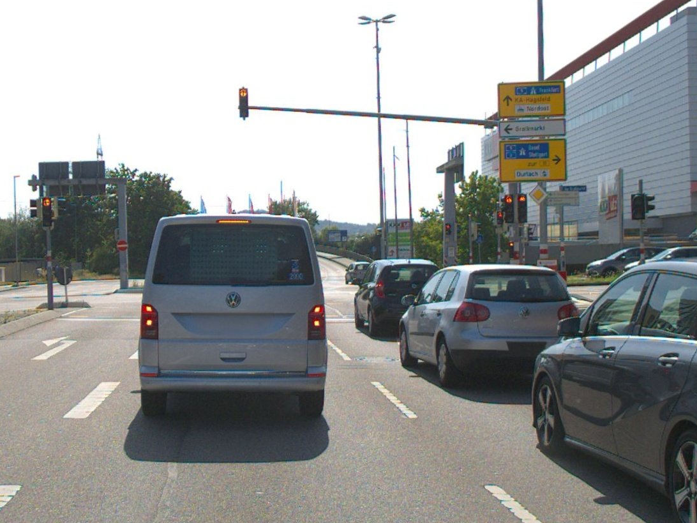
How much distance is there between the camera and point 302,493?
703 cm

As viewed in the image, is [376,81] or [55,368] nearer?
[55,368]

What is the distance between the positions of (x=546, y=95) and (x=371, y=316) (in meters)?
12.3

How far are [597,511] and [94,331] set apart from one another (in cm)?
1681

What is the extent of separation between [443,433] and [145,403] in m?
3.27

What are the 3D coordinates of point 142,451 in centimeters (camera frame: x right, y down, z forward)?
(-169, 149, 833)

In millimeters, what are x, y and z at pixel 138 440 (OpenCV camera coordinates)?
(-1824, 1483, 8833)

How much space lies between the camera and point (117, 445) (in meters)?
8.54

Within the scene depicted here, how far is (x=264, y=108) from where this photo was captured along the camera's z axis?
30.6 metres

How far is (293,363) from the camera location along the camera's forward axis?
9777 mm

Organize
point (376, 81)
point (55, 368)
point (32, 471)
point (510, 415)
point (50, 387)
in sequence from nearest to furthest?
1. point (32, 471)
2. point (510, 415)
3. point (50, 387)
4. point (55, 368)
5. point (376, 81)

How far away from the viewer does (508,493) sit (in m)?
7.03

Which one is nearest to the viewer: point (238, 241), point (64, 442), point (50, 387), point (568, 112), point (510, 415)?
point (64, 442)

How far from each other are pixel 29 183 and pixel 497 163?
3213 cm

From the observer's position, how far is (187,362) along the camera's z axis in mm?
9631

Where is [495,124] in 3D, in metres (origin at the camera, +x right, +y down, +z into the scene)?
(4.33, -3.86, 30.96)

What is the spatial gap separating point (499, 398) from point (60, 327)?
13.5 m

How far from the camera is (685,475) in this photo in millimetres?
6164

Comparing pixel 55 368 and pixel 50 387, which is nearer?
pixel 50 387

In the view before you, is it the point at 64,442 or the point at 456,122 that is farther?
the point at 456,122

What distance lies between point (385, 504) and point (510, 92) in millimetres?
25599

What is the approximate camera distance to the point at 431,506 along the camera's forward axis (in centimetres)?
662

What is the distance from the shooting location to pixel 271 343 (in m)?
9.76
